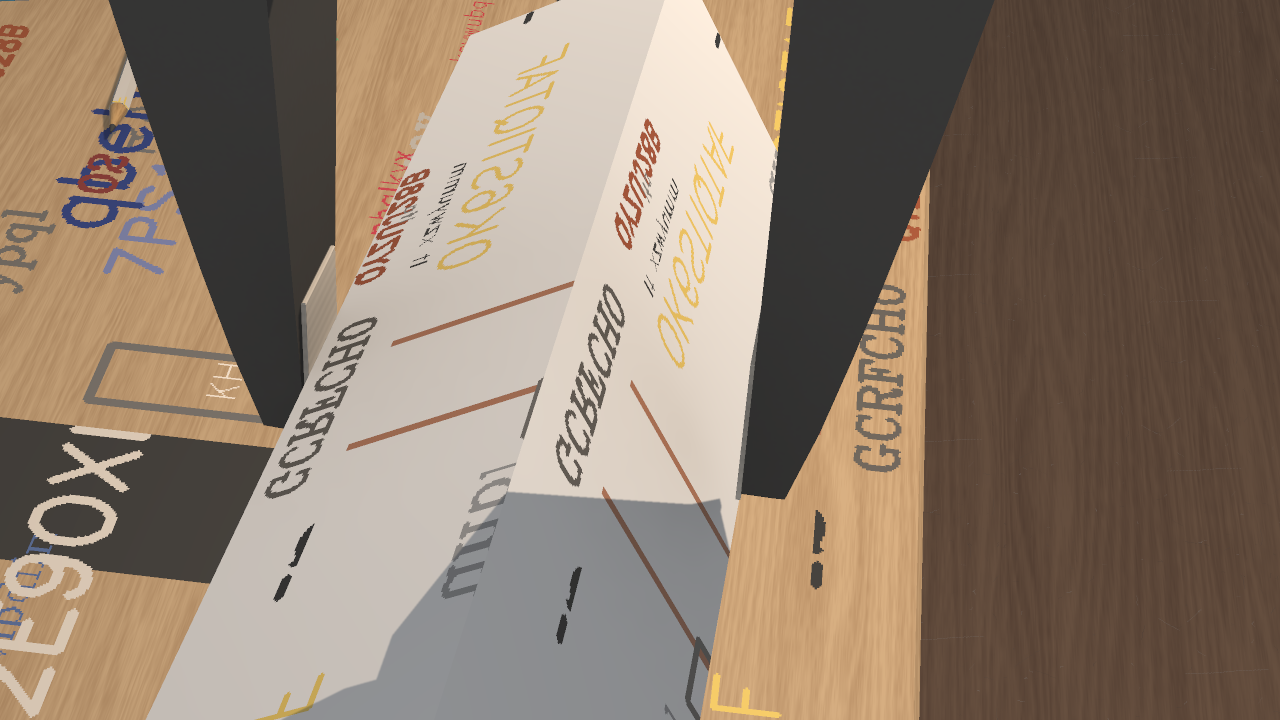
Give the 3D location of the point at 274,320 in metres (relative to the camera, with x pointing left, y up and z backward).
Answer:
(0.047, 0.005, -0.270)

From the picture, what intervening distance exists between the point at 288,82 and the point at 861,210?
69 millimetres

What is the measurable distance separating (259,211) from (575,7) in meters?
0.101

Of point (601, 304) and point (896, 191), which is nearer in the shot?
point (896, 191)

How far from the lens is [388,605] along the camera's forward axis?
223mm

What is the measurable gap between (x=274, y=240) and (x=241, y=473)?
503 millimetres

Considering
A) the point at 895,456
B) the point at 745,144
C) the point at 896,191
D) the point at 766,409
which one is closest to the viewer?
the point at 896,191

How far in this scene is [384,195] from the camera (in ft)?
2.857

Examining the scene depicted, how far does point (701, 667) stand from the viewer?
0.266 meters

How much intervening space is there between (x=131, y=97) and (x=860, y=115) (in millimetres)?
716

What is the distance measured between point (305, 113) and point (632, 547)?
0.067 meters

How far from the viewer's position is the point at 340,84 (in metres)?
0.926

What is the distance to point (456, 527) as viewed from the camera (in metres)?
0.229

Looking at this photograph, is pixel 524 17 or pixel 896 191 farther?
pixel 524 17

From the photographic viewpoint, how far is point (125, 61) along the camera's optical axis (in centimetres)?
92.1

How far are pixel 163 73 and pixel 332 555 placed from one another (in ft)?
0.196

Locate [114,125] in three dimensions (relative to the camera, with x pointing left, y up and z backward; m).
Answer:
(0.220, 0.098, -0.888)

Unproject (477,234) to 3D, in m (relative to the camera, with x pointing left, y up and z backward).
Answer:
(0.022, 0.017, -0.289)

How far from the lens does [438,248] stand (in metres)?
0.291

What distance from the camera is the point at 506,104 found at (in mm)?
323

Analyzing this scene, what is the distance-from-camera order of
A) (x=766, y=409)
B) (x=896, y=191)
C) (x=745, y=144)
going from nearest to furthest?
(x=896, y=191), (x=766, y=409), (x=745, y=144)

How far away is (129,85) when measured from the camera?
905mm
